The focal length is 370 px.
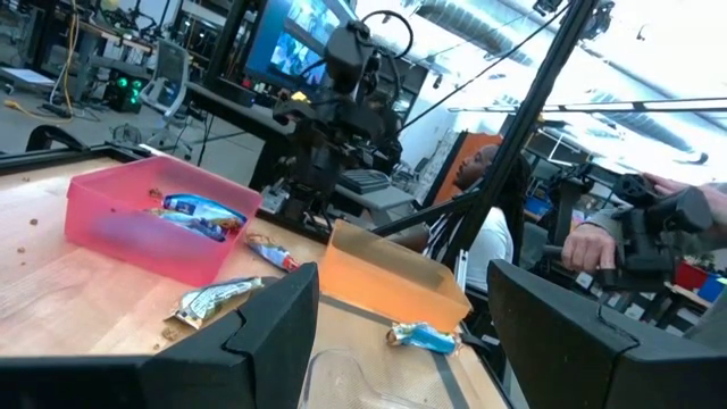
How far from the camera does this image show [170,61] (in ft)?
10.751

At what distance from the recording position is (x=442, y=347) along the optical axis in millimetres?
542

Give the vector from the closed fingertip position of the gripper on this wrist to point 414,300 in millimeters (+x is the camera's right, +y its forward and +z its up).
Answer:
(65, 473, -127)

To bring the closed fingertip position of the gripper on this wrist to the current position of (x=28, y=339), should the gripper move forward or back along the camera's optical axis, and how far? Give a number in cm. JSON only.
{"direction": "forward", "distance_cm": 17.0}

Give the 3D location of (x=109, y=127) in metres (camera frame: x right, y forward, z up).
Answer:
(-2.483, 3.520, 0.775)

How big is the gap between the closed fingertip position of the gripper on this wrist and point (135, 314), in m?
0.346

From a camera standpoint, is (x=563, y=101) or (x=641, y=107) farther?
(x=563, y=101)

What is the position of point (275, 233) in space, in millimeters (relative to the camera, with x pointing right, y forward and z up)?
(-174, 704, -49)

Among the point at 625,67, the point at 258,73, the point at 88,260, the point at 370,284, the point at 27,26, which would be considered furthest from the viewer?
the point at 625,67

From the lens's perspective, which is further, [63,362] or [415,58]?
[415,58]

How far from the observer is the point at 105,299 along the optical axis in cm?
35.3

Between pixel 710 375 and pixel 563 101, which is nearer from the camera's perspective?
pixel 710 375

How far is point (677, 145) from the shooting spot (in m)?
4.211

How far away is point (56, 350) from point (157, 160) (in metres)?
0.409

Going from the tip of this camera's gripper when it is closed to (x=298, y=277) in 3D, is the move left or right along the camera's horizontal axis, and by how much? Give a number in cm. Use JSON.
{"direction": "left", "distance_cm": 2.7}

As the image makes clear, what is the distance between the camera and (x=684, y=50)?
342.1cm

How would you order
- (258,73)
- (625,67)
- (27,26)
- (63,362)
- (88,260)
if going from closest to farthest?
(63,362)
(88,260)
(258,73)
(27,26)
(625,67)

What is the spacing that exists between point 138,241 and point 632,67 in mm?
4991

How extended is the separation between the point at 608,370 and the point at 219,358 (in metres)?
0.062

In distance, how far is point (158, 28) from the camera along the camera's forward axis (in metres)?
4.001

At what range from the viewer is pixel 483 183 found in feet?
2.577

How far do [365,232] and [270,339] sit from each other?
67.4 cm

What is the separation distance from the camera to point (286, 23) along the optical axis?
1203 mm

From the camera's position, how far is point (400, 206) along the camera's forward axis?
1.287 metres

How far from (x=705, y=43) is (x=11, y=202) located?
15.311 feet

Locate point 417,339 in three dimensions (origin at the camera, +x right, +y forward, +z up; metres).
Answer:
(0.074, 0.531, -0.190)

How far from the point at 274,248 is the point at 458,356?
1.091 feet
